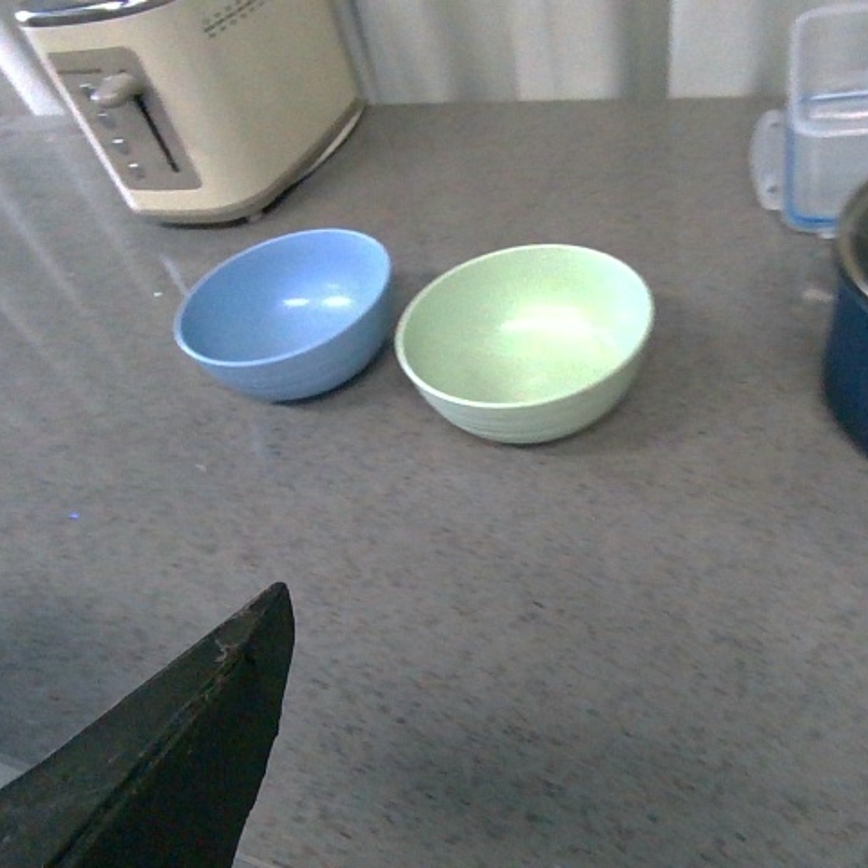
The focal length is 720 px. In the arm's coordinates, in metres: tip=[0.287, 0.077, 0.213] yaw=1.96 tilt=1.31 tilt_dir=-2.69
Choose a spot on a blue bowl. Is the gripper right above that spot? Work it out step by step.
Blue bowl: at (286, 320)
Where the gripper would land: below the picture
Gap right in the picture ≈ -0.202 m
Gap up in the picture ≈ 0.338 m
Picture right, in the arm's axes = (cos(yaw), sin(yaw)) = (cos(1.96), sin(1.96)) = (-0.379, 0.925)
Picture up, in the arm's axes = (-sin(yaw), cos(yaw)) = (-0.925, -0.379)
Move = gap right × picture right + gap up × picture up = -0.202 × (-0.379, 0.925) + 0.338 × (-0.925, -0.379) = (-0.236, -0.315) m
New position = tip + move = (0.287, 0.077) + (-0.236, -0.315) = (0.051, -0.238) m
Distance to move = √((-0.236)² + (-0.315)²) = 0.394 m
Lined up (within 0.02 m)? 0.394 ≥ 0.02, so no
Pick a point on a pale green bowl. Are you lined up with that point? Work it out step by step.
Pale green bowl: at (523, 342)
Where the gripper would land: below the picture
Gap right in the picture ≈ -0.042 m
Gap up in the picture ≈ 0.287 m
Picture right, in the arm's axes = (cos(yaw), sin(yaw)) = (cos(1.96), sin(1.96)) = (-0.379, 0.925)
Picture up, in the arm's axes = (-sin(yaw), cos(yaw)) = (-0.925, -0.379)
Move = gap right × picture right + gap up × picture up = -0.042 × (-0.379, 0.925) + 0.287 × (-0.925, -0.379) = (-0.250, -0.148) m
New position = tip + move = (0.287, 0.077) + (-0.250, -0.148) = (0.037, -0.071) m
Distance to move = √((-0.250)² + (-0.148)²) = 0.291 m
Lined up (within 0.02 m)? 0.291 ≥ 0.02, so no
